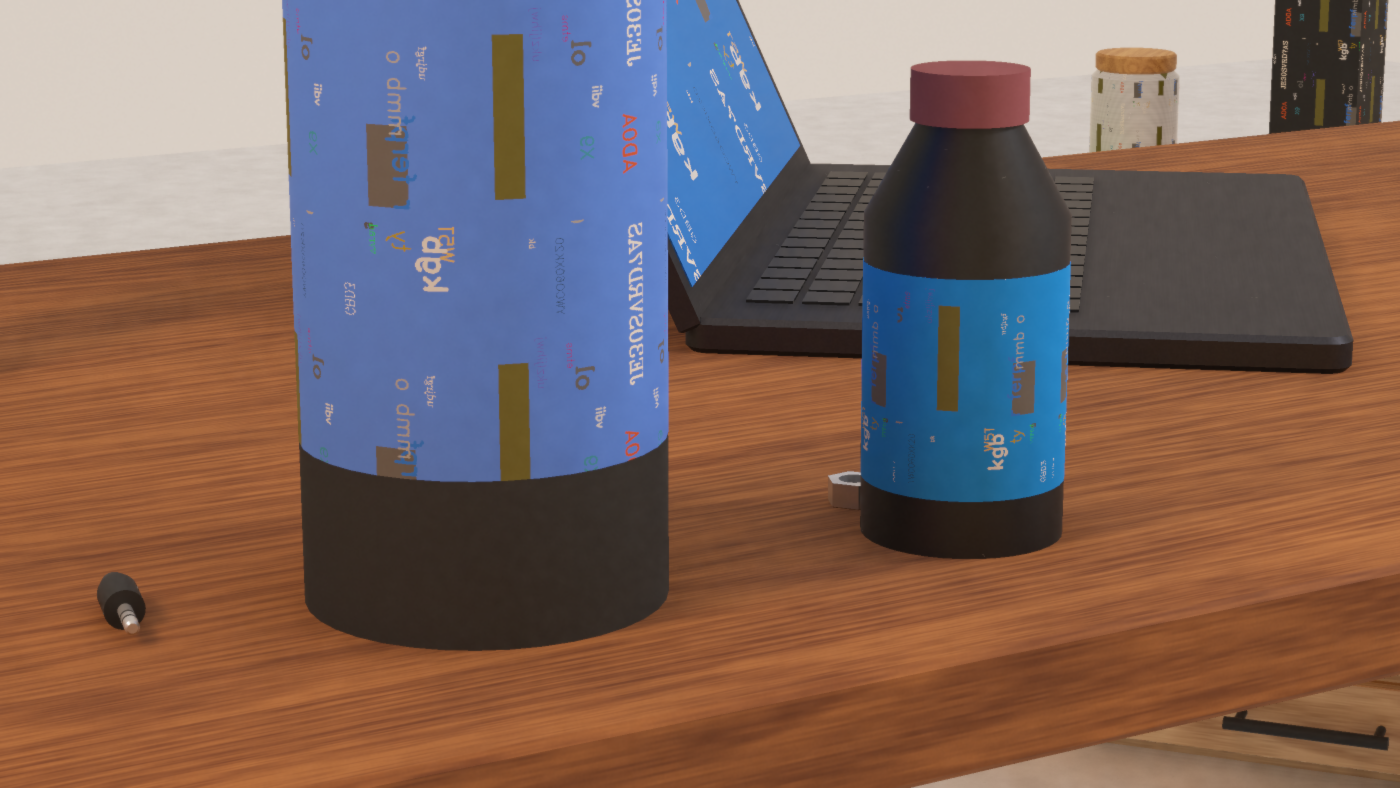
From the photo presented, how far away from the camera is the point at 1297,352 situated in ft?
2.959

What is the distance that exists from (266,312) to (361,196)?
378 mm

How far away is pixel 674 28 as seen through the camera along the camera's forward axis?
1.069 metres

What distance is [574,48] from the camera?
0.620m

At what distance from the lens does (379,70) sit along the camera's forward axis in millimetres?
618

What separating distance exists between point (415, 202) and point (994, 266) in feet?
0.503

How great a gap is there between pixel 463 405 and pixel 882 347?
0.419 ft

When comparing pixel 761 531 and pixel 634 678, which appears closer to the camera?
pixel 634 678

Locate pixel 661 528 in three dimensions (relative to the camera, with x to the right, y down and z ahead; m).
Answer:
(-0.009, 0.032, 0.673)

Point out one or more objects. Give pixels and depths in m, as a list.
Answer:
- bottle [965, 326]: 0.698 m

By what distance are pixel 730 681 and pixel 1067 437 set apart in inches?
9.12

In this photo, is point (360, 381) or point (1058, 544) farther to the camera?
point (1058, 544)

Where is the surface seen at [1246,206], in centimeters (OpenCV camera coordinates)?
(21.7, -7.5, 112.8)

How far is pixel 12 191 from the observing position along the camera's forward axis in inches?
201.12

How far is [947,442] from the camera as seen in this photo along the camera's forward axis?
0.706 m

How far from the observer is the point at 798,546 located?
0.724 m

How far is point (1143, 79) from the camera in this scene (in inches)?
95.08

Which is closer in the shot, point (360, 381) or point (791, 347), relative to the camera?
point (360, 381)
